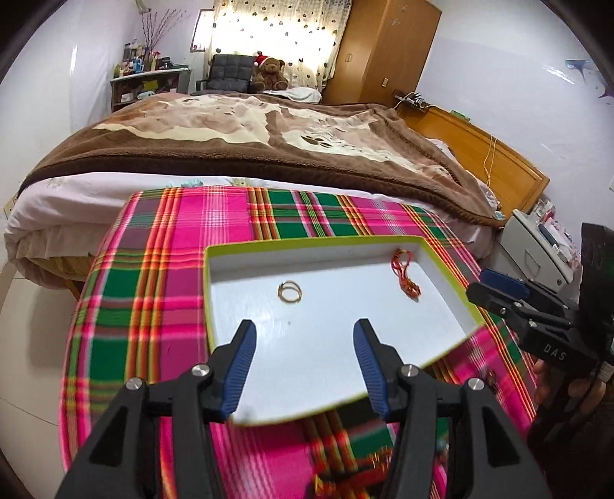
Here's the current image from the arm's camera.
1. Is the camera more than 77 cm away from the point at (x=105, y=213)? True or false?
false
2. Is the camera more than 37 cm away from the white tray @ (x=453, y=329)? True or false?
false
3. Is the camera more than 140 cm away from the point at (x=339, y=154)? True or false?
false
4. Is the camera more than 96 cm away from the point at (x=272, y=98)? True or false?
true
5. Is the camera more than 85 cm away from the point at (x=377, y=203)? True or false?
false
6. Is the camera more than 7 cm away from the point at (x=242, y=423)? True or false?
true
